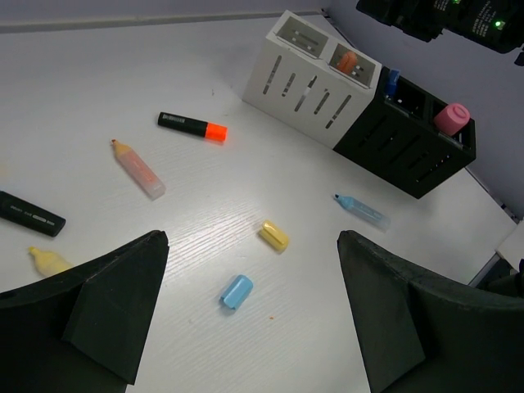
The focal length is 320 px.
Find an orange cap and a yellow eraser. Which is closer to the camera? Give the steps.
Orange cap: pixel (216, 133), depth: about 49.6 cm
Yellow eraser: pixel (274, 235), depth: about 43.7 cm
Comparison: 43.7 < 49.6
Answer: yellow eraser
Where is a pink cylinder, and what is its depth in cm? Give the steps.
Pixel: (452, 118)
Edges: (440, 131), (464, 106)
Apparent size = sqrt((464 - 440)^2 + (131 - 106)^2) = 35 px
Actual size: about 5.3 cm
Distance from the camera = focal length * actual size / apparent size = 320 * 5.3 / 35 = 48.5 cm
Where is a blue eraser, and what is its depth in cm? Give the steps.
Pixel: (236, 291)
Edges: (226, 305), (248, 278)
Apparent size = sqrt((248 - 226)^2 + (305 - 278)^2) = 35 px
Actual size: about 4.2 cm
Distance from the camera = focal length * actual size / apparent size = 320 * 4.2 / 35 = 38.4 cm
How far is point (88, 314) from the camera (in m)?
0.085
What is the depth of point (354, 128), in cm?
53.7
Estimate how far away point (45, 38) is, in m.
0.496
